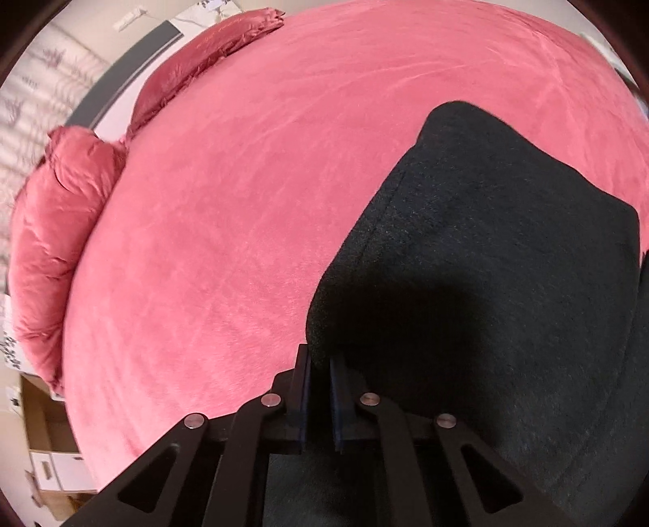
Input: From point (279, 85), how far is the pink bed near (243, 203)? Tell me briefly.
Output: Approximately 20.9cm.
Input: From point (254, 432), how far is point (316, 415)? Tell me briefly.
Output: Approximately 5.5cm.
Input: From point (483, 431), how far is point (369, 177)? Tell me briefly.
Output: Approximately 17.8cm.
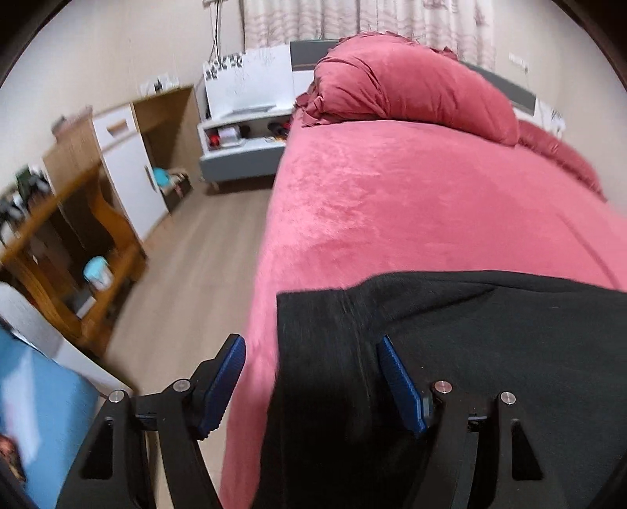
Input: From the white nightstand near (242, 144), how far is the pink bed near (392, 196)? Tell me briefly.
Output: Approximately 120.8cm.
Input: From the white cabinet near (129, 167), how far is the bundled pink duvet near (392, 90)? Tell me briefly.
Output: Approximately 106.2cm.
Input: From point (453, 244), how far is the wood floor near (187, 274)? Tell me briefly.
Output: Approximately 92.5cm.
